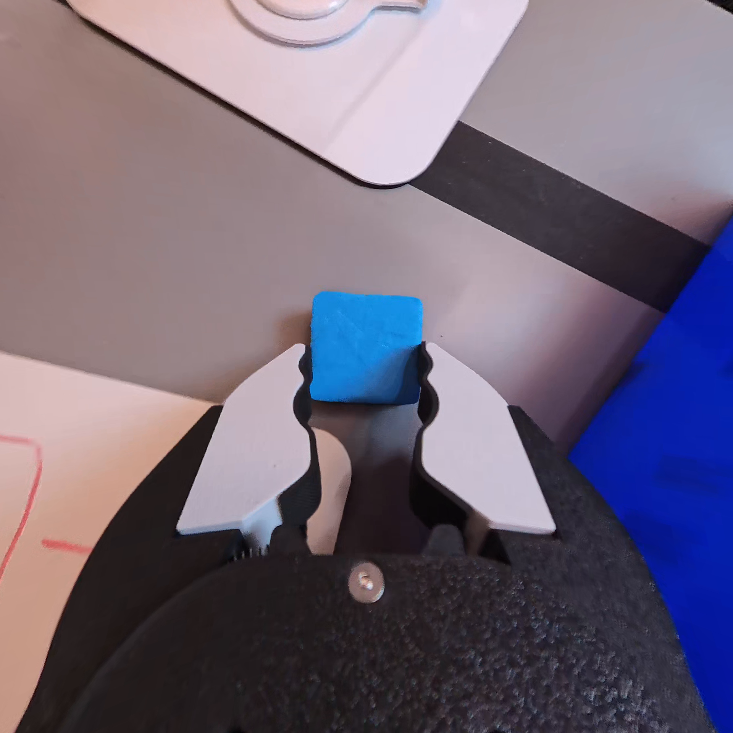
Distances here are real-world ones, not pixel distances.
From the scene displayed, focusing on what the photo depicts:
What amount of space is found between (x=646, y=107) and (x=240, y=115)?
23.3 cm

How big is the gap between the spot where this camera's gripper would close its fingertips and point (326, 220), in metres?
0.076

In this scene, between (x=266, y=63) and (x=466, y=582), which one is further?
(x=266, y=63)

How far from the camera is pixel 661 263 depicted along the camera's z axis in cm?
17.1

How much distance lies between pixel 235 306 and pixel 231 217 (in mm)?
48

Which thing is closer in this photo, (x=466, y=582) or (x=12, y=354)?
(x=466, y=582)

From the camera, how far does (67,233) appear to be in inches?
6.24

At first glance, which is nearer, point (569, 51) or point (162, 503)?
point (162, 503)

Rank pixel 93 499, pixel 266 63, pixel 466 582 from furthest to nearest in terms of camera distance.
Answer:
pixel 266 63, pixel 93 499, pixel 466 582

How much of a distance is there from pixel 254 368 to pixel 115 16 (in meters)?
0.205

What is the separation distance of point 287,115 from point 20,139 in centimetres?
14.0

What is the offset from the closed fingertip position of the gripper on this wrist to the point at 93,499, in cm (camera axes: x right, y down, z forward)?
(-13.0, 7.2, 0.2)

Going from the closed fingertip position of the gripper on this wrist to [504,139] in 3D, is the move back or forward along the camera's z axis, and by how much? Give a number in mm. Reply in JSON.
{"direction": "forward", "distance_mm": 30}

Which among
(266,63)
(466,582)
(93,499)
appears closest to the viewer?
(466,582)

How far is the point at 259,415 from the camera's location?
8.8 cm

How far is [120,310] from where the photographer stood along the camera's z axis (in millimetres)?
156

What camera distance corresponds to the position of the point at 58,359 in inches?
5.99

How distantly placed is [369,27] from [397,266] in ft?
0.448

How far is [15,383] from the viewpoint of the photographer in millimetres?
150

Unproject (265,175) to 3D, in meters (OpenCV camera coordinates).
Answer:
(-0.055, -0.103, 0.166)

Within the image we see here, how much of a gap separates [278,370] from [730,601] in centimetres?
12.6

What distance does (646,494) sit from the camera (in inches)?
4.02

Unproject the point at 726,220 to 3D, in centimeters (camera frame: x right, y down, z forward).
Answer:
(20.5, -8.3, 17.5)

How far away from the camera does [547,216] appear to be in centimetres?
17.1

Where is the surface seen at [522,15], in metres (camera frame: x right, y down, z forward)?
(0.090, -0.202, 0.177)

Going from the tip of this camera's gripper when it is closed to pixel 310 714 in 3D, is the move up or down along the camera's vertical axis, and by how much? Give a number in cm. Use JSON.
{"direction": "down", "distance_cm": 5.1}

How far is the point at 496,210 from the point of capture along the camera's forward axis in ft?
0.557
